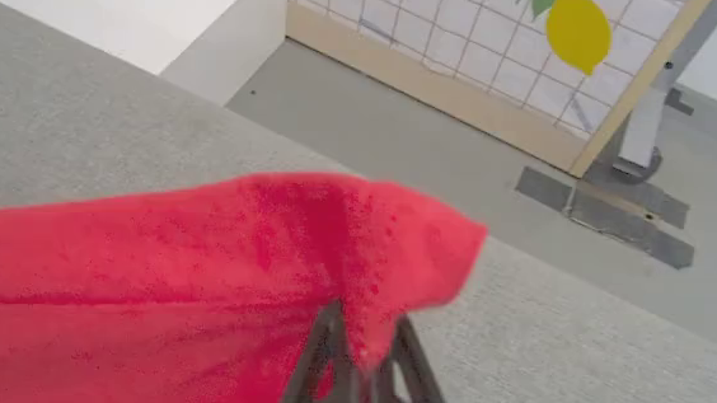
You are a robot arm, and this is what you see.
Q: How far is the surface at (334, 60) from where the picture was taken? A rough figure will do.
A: Maybe 98 cm.
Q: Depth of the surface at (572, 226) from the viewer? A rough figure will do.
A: Around 86 cm.
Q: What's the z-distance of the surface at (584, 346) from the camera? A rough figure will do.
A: Around 33 cm.
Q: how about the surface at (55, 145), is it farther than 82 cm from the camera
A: No.
